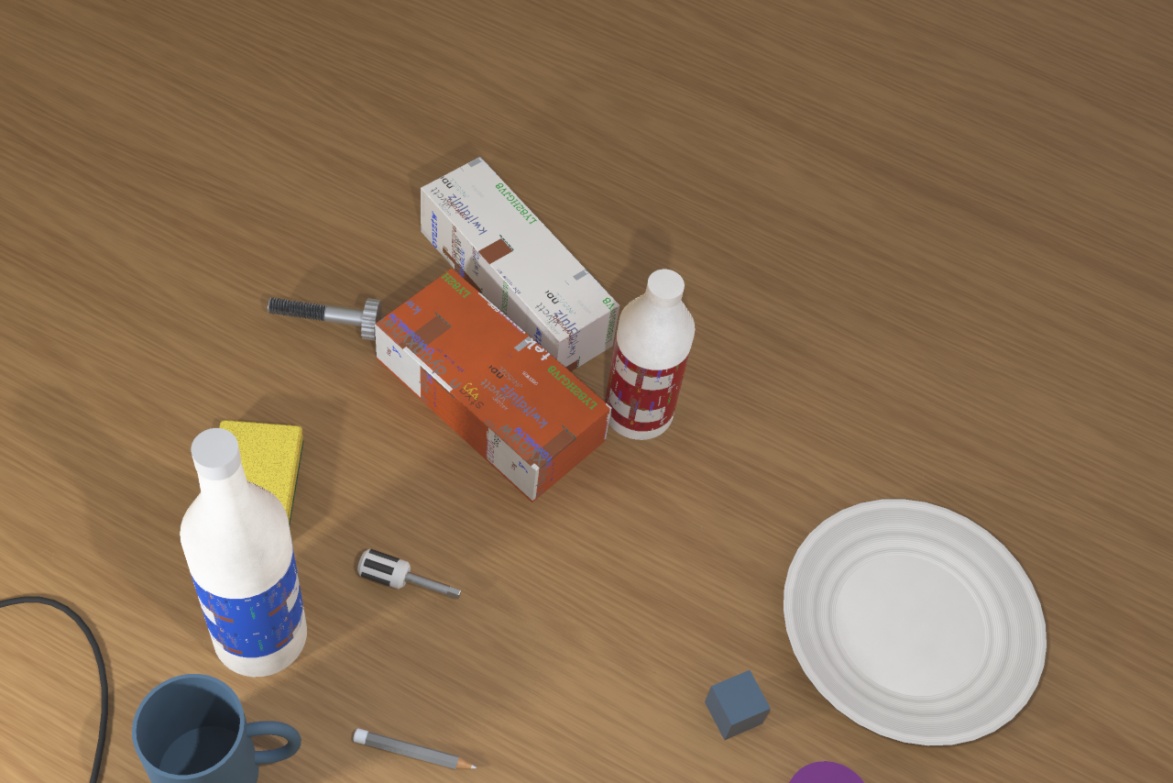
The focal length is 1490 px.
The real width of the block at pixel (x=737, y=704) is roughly 4 cm.
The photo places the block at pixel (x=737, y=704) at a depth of 119 cm.
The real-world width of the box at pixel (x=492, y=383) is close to 11 cm.
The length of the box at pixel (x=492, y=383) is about 21 cm.
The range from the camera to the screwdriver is 124 cm.
